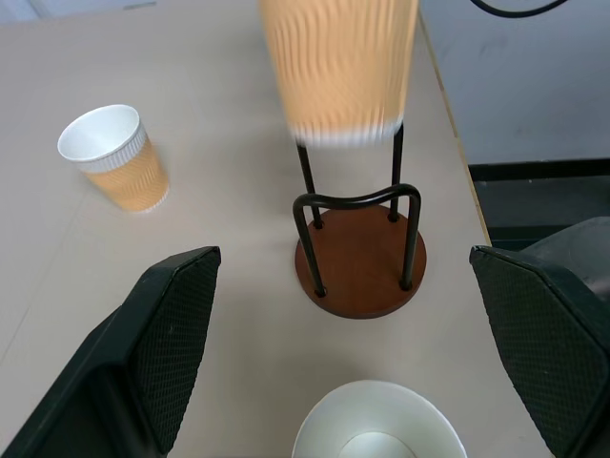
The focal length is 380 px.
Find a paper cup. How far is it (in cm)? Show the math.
Pixel: (112, 162)
Edges: (96, 184), (144, 129)
Apparent size = √((144 - 96)² + (184 - 129)²) = 73 px
True size ≈ 6.6 cm
Depth = focal length × true size / apparent size = 380 × 6.6 / 73 = 34.4 cm
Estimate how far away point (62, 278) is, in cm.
34.9
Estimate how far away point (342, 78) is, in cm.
15.1
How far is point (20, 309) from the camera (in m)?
0.337
